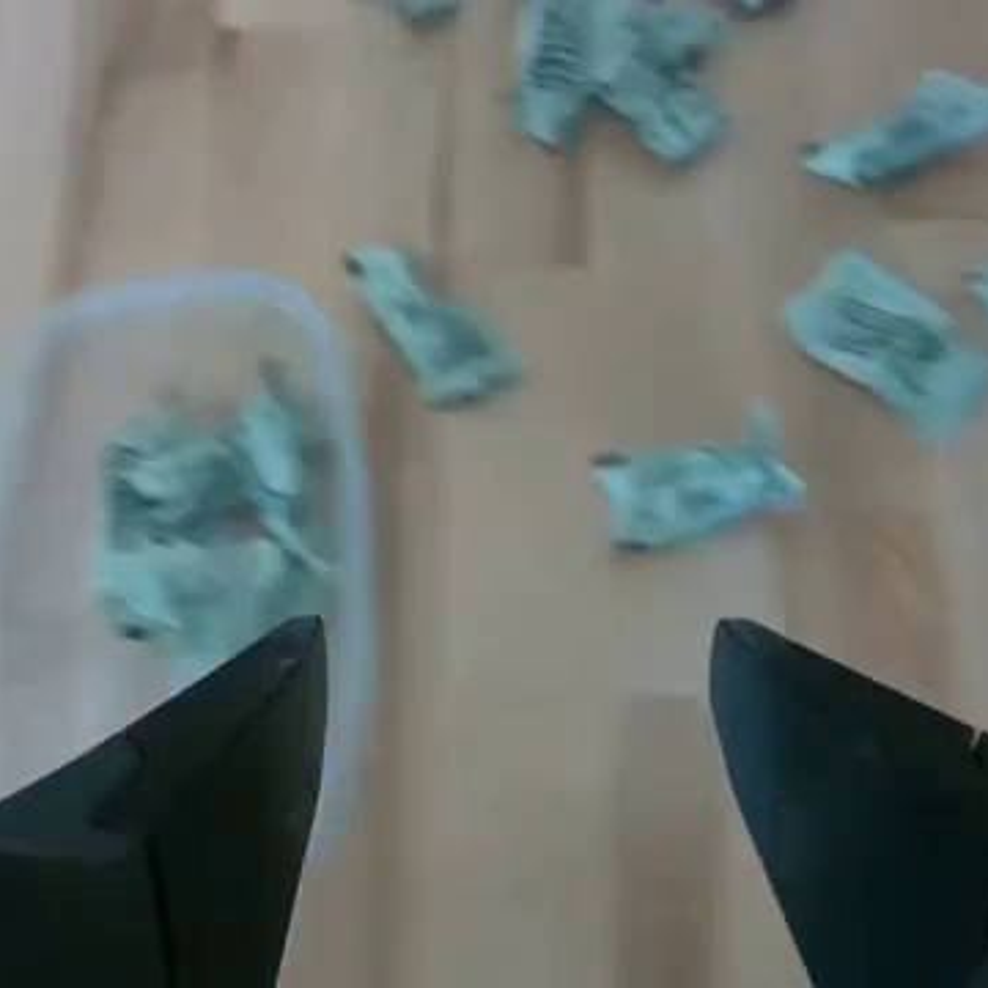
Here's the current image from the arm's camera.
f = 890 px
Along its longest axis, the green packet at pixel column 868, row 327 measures 6 cm.
